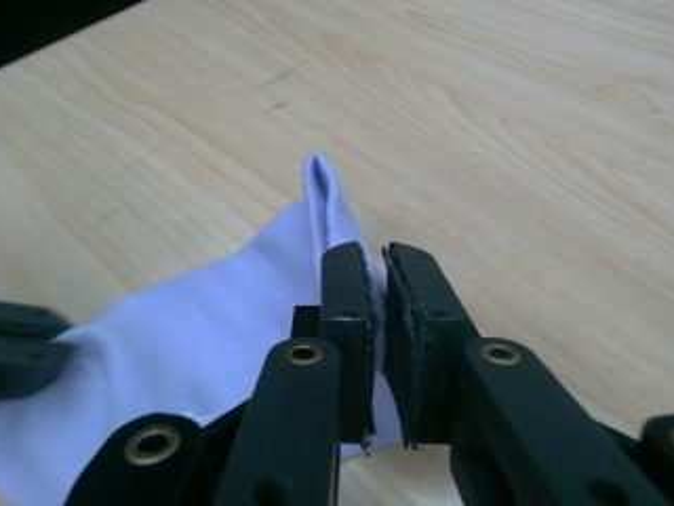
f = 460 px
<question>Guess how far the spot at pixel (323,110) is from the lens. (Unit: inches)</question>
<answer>around 9.3 inches</answer>
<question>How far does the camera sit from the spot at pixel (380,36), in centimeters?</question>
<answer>around 27.3 centimeters</answer>
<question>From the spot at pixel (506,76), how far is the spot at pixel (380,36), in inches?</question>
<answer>around 3.2 inches</answer>
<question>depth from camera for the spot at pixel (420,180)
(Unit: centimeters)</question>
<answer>around 20.2 centimeters</answer>
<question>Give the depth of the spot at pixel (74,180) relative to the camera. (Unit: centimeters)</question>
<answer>around 21.7 centimeters</answer>
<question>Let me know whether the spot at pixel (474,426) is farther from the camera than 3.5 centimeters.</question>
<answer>yes</answer>
